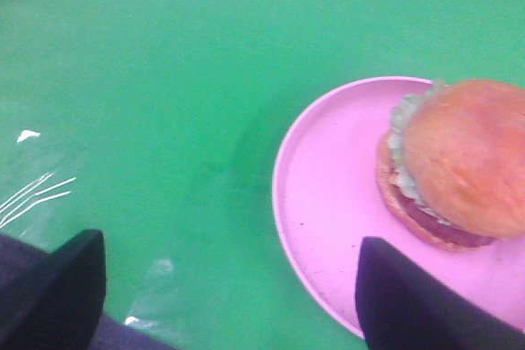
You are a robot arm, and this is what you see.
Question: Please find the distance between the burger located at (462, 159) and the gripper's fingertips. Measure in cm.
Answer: 18.4 cm

